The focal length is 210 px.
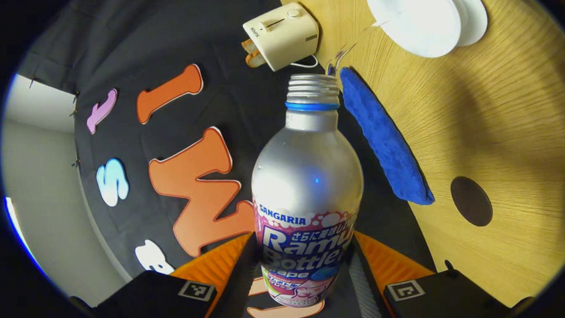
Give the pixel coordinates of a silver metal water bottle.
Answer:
(306,195)

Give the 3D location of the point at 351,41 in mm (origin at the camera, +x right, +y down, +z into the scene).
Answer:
(123, -248, 298)

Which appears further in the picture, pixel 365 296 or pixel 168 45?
pixel 168 45

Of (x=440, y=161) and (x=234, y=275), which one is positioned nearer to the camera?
(x=234, y=275)

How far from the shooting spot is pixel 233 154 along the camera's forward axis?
56.2 centimetres

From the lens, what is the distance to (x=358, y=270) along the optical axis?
0.297 feet

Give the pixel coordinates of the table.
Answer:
(500,131)

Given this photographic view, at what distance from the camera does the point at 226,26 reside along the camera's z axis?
0.455 metres

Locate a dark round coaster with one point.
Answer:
(470, 201)

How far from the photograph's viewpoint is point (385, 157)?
0.428 metres

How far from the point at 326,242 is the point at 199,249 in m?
0.563

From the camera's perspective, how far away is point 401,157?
0.347 meters

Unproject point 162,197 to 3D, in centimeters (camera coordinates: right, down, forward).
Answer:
(-39.1, 14.2, 56.0)

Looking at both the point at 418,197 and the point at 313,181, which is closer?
the point at 313,181

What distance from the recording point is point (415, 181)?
1.061ft

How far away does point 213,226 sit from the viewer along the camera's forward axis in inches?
20.38

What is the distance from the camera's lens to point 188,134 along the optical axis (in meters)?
0.548

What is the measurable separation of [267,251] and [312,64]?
62.3 centimetres

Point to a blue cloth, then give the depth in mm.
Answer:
(387, 138), 367 mm

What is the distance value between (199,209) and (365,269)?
53.9cm

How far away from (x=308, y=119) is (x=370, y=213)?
1.588 feet
